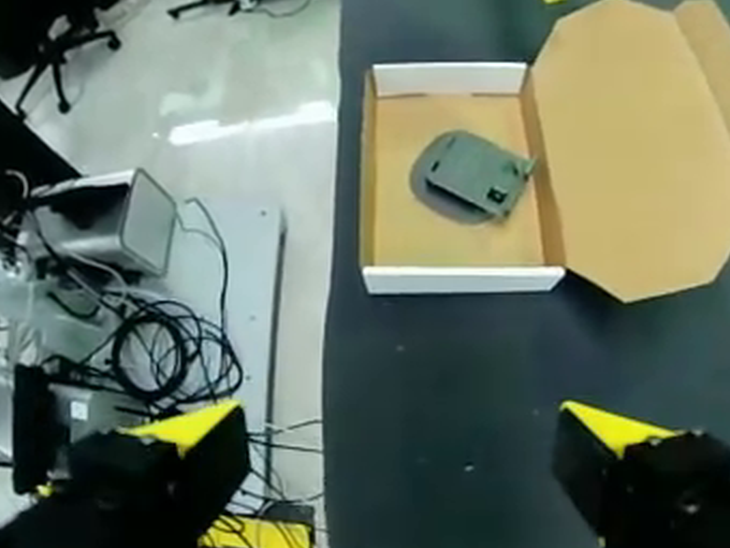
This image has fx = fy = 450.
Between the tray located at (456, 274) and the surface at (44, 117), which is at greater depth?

the surface at (44, 117)

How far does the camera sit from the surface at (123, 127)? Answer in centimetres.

149.9 centimetres

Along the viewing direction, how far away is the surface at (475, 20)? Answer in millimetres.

435 millimetres

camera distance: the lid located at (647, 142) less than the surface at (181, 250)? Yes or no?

yes

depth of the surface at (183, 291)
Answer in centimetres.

110.8 centimetres

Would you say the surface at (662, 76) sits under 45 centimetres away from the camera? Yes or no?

yes

